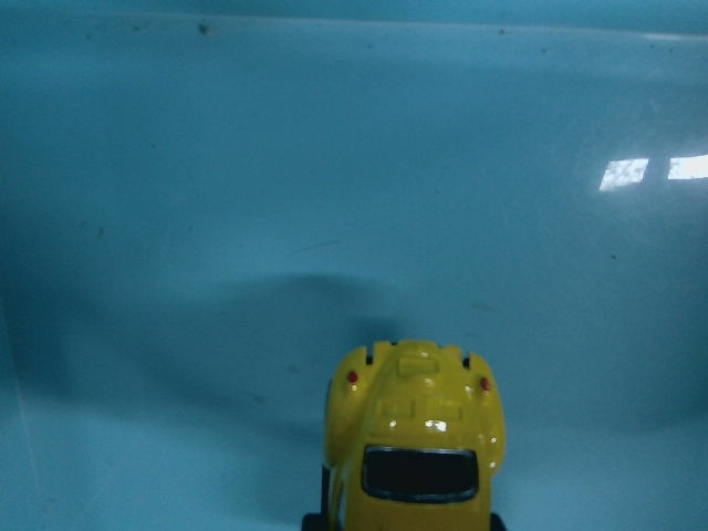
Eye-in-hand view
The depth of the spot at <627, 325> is 175 millimeters.
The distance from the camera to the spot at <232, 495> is 205 millimeters.
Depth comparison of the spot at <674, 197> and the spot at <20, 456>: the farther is the spot at <20, 456>.
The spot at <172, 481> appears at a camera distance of 204 millimeters.
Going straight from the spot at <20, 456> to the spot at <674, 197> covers 256 millimeters.
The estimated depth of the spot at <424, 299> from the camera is 174 millimeters.
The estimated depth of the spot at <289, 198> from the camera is 165 millimeters.
